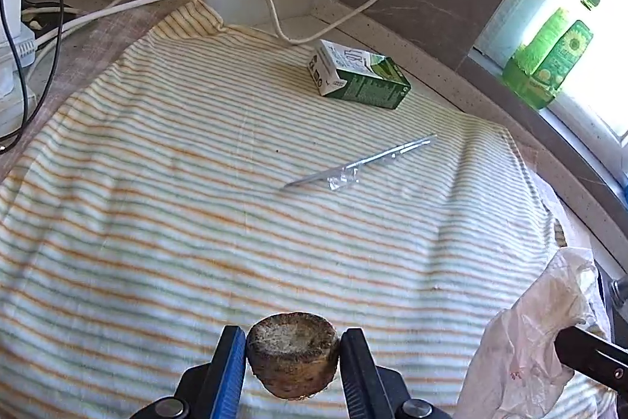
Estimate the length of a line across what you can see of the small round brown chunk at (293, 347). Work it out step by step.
Physical size ~ 2.9 cm
Endpoints: (293, 312), (293, 400)
Size in pixels = 400 - 312 = 88 px
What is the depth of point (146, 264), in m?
0.200
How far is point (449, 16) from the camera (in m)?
0.467
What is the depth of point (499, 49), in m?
0.542
